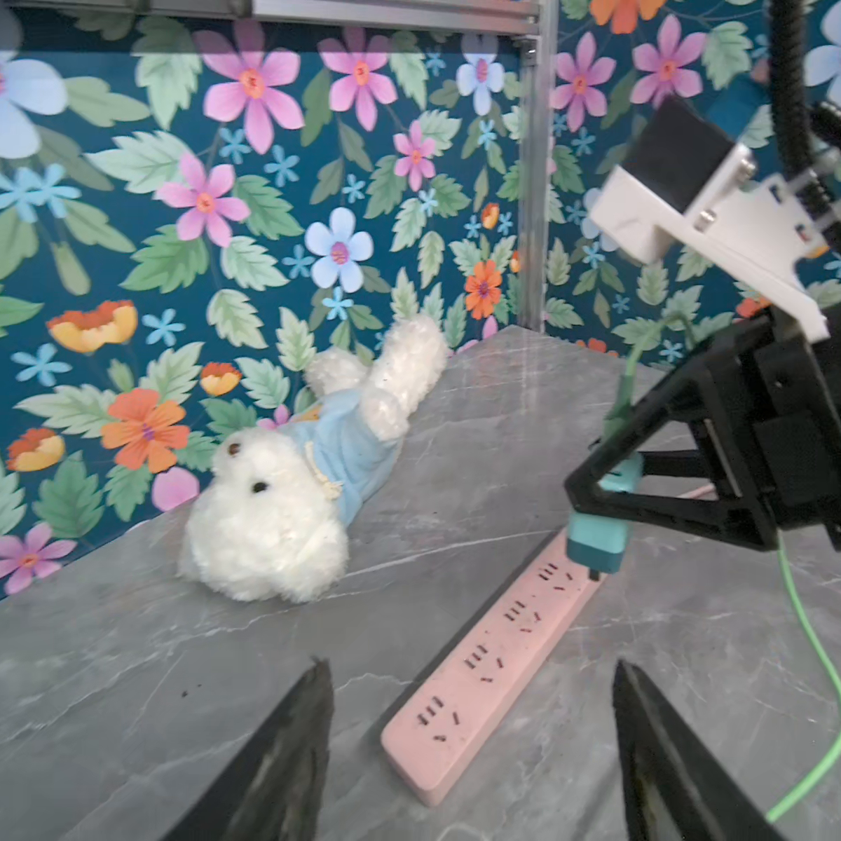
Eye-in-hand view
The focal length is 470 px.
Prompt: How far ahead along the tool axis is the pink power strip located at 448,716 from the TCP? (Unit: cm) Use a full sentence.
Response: The along-axis distance from the fingertips to the pink power strip located at 448,716 works out to 11.5 cm.

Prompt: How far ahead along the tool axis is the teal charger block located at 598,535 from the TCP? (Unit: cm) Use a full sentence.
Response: The along-axis distance from the fingertips to the teal charger block located at 598,535 works out to 11.2 cm.

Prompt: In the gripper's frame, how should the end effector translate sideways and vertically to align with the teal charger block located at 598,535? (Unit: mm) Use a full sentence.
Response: The gripper should go 55 mm to the right and 56 mm down.

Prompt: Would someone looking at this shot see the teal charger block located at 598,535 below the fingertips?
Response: No.

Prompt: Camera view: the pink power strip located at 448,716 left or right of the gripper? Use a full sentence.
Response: Relative to my fingers, the pink power strip located at 448,716 is on my left.

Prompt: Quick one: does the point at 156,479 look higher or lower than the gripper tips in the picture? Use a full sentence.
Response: In the picture, the point at 156,479 appears higher than the gripper tips.

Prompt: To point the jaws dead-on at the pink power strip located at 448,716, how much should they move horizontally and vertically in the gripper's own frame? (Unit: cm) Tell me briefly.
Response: You'd move 1.9 cm to the left and 18.7 cm down.

